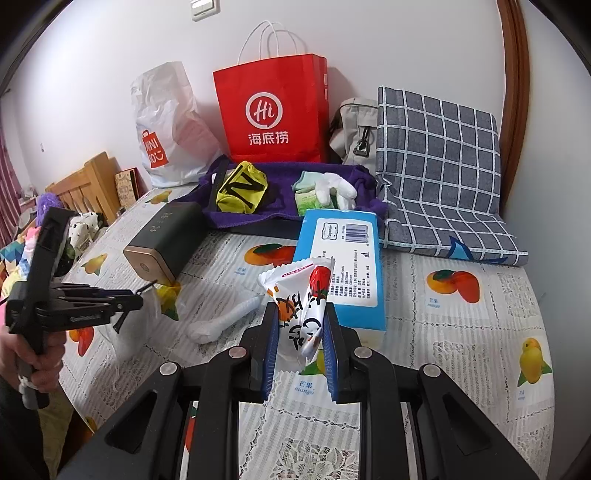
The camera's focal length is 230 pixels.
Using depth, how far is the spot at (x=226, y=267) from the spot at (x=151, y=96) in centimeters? About 43.6cm
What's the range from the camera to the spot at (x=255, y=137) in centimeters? About 45.9cm
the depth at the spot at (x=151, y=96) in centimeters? About 33.8cm
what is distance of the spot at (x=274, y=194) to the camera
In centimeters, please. About 42.3cm
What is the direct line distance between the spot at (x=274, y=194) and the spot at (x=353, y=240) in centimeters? About 23.8cm
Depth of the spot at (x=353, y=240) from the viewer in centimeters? About 23.3cm
